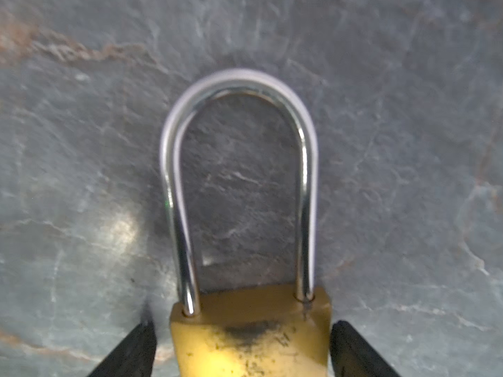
1. How close are the fingertips to the shackle, distance-wise? Roughly is fine.
Roughly 0.09 m
2. What about the padlock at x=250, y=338, within 0.03 m of the jaw tips?
Yes
